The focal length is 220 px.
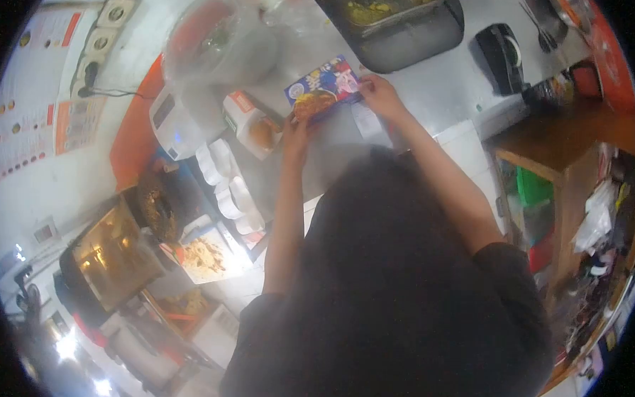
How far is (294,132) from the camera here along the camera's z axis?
0.468 metres

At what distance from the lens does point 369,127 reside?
0.515 m

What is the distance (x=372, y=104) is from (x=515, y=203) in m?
1.237

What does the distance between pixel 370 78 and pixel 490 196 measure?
1.496 meters

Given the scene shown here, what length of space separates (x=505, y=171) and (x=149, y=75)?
1.802m

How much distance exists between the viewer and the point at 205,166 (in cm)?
60.6

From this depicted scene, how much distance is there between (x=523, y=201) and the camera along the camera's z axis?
2.629ft

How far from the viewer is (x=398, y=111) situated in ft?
1.209

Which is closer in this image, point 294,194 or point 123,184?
point 294,194

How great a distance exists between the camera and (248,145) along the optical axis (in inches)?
23.82

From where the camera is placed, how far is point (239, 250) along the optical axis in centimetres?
84.0

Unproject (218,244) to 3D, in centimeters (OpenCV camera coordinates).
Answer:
(-41.6, 19.5, 83.8)

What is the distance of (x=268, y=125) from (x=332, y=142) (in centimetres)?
19.0

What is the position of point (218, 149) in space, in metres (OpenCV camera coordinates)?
(-0.328, -0.158, 0.656)

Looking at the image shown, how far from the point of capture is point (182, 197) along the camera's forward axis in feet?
2.637

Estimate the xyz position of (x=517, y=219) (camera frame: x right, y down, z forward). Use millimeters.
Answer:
(1253, 147, 932)

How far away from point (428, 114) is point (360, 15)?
32.6 cm

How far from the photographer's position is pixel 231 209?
2.080 feet

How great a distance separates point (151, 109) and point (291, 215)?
58.0 centimetres
